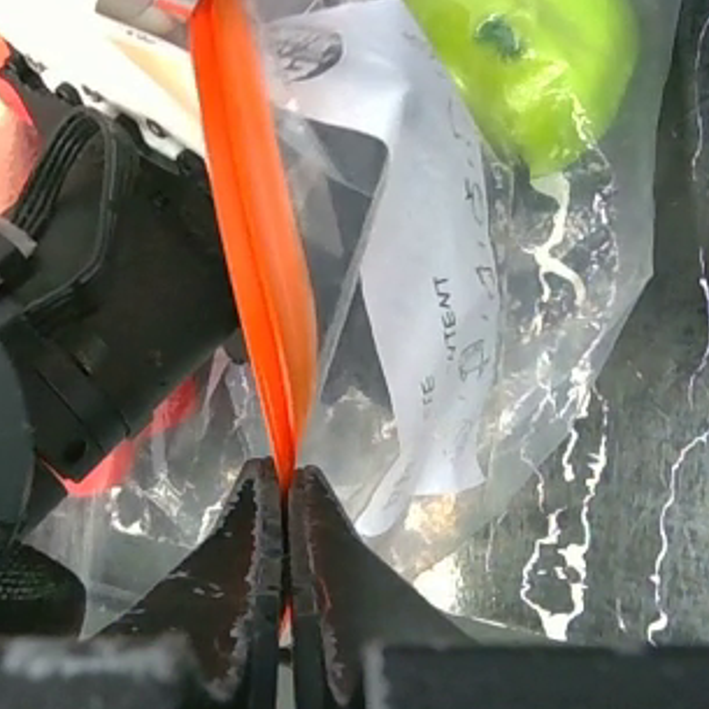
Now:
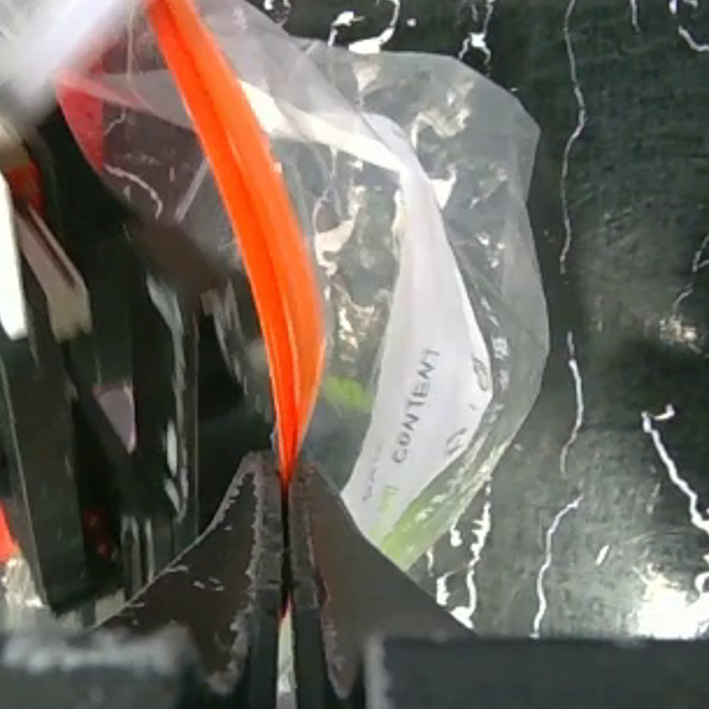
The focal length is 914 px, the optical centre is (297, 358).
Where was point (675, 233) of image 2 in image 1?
out of view
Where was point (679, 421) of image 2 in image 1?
out of view
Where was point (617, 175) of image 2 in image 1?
out of view
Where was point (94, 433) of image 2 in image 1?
moved
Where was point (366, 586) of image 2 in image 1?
on the gripper
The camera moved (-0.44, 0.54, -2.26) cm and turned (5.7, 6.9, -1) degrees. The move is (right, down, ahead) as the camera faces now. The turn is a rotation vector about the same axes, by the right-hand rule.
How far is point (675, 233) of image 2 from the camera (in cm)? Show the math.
In image 1: out of view, so can't triangulate
Depth by eye ≈ 32.1 cm
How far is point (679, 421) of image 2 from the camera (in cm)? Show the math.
In image 1: out of view, so can't triangulate
Depth by eye ≈ 32.3 cm
